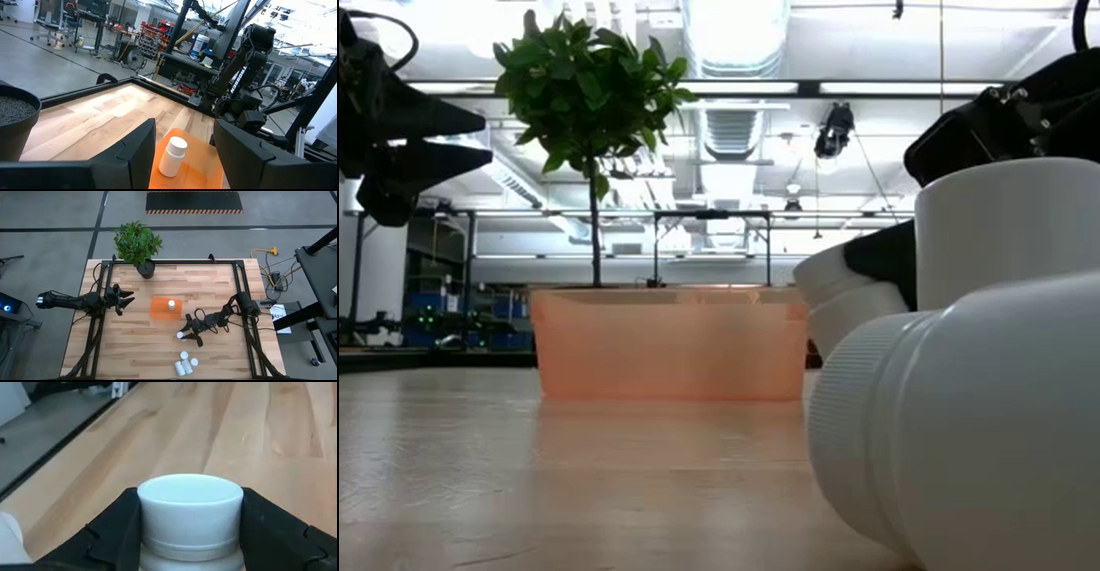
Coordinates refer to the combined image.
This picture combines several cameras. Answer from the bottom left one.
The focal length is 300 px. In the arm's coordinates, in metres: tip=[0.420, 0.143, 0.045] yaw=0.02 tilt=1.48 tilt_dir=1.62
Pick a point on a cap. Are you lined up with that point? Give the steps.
Cap: pixel (189, 506)
Going straight down, the gripper lands at: (194, 506)
Gap right in the image: about 0.000 m
Gap up in the image: about -0.017 m
Image right, in the arm's axes = (cos(yaw), sin(yaw)) = (cos(0.02), sin(0.02)) = (1.000, 0.020)
Image up, in the arm's axes = (-sin(yaw), cos(yaw)) = (-0.020, 1.000)
Move = gap right * image right + gap up * image up = 0.000 * (1.000, 0.020) + (-0.017) * (-0.020, 1.000) = (0.000, -0.017) m
Target = tip + move = (0.420, 0.143) + (0.000, -0.017) = (0.420, 0.126) m
Distance to move = sqrt(0.000^2 + (-0.017)^2) = 0.017 m
Lined up (within 0.02 m)? 0.017 < 0.02, so yes
